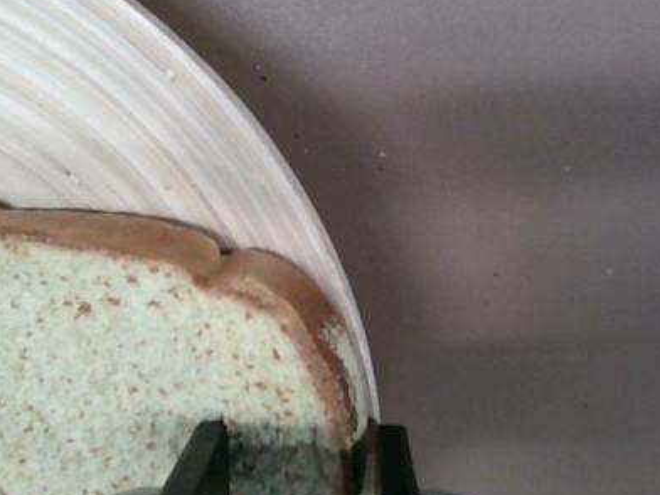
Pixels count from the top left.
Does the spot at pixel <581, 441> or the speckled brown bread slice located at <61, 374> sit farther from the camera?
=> Probably the spot at pixel <581, 441>.
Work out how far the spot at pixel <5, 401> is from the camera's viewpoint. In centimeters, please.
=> Approximately 17.0 centimeters.
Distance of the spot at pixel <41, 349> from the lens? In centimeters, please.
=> Somewhere near 16.1 centimeters.
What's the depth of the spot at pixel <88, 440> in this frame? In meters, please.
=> About 0.167 meters from the camera.
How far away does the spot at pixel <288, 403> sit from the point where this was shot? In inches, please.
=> I'd say 5.8 inches.
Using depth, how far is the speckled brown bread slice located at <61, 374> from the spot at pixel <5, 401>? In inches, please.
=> roughly 0.8 inches
